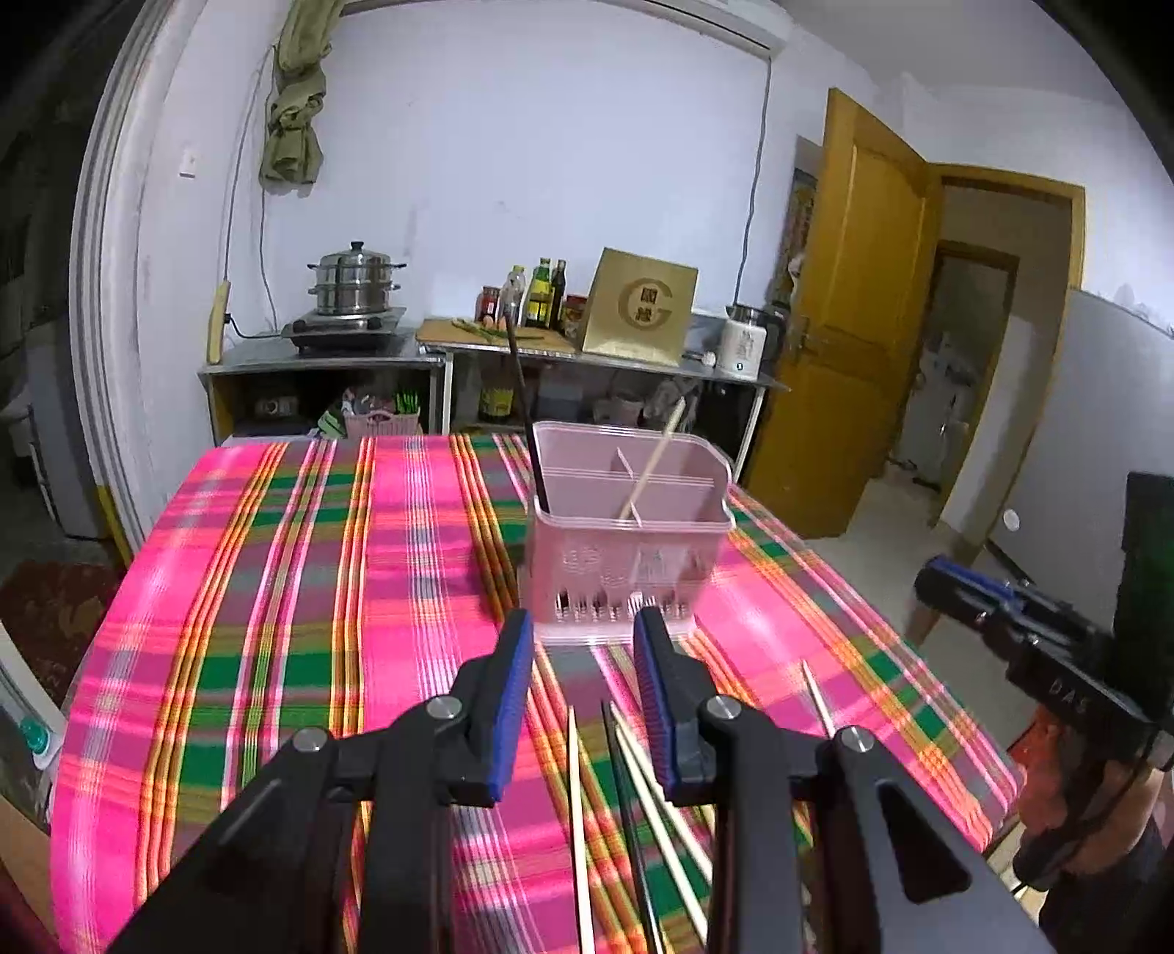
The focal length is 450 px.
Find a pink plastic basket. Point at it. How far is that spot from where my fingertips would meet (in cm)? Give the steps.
Where the fingertips would meet: pixel (579, 622), depth ≈ 13.1 cm
Pink plastic basket: pixel (593, 568), depth ≈ 31.0 cm
Forward = object depth - fingertip depth = 31.0 - 13.1 = 17.9 cm
Right of the fingertips ≈ 0.9 cm
Down from the fingertips ≈ 0.9 cm
Distance = sqrt(forward^2 + right^2 + down^2) = sqrt(17.9^2 + 0.9^2 + 0.9^2) = 17.9 cm
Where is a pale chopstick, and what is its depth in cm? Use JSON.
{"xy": [679, 823], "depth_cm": 21.4}
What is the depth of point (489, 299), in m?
1.44
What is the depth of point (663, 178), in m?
1.35
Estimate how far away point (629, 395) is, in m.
1.67
